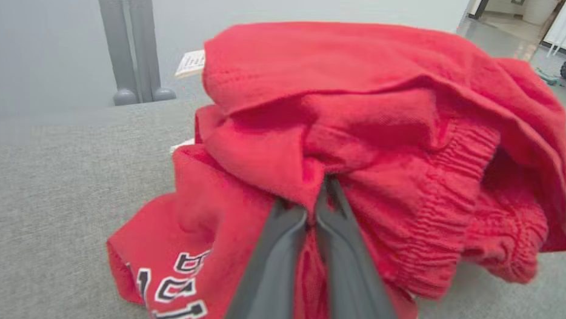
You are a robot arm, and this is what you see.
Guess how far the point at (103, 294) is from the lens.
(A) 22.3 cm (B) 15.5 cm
(B) 15.5 cm
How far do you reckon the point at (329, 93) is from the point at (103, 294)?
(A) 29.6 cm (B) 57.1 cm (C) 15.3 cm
(C) 15.3 cm
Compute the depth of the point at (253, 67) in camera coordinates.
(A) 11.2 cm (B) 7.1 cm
(A) 11.2 cm
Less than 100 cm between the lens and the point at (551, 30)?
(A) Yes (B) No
(B) No
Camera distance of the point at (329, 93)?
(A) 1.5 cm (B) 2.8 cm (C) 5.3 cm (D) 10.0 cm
(D) 10.0 cm
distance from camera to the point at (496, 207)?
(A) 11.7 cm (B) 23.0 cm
(A) 11.7 cm
